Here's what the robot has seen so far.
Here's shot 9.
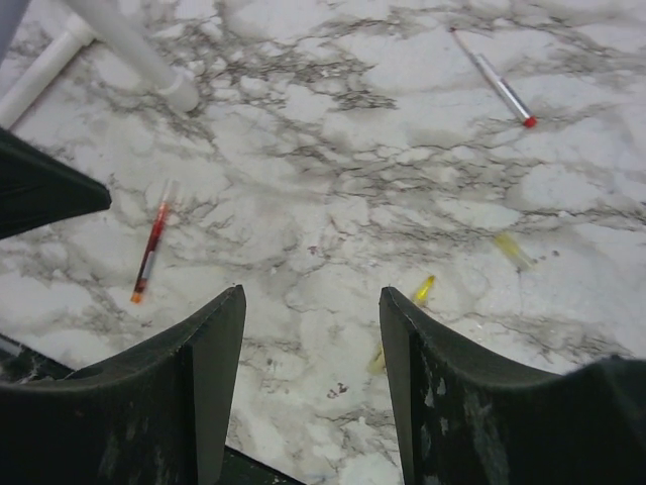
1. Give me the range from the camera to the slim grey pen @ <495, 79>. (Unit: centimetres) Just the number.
38.7
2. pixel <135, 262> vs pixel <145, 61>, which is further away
pixel <135, 262>
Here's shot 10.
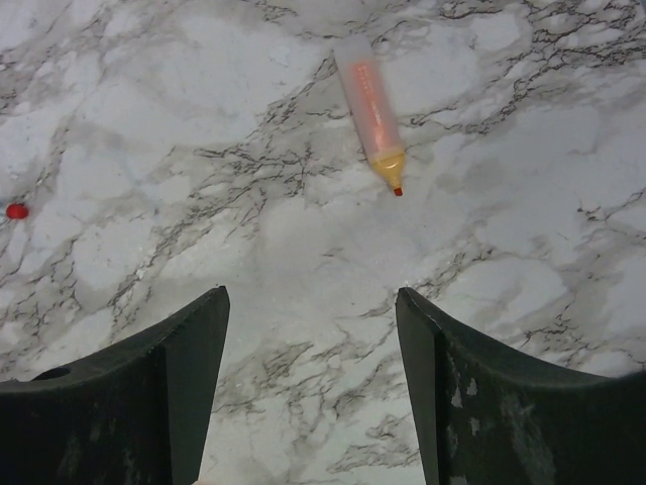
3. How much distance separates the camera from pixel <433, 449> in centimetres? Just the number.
9.8
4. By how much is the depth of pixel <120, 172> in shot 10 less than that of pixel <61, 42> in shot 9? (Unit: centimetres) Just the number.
22.0
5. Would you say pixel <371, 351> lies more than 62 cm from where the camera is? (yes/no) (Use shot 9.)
no
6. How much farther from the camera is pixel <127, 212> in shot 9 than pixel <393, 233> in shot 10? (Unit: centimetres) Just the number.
18.4
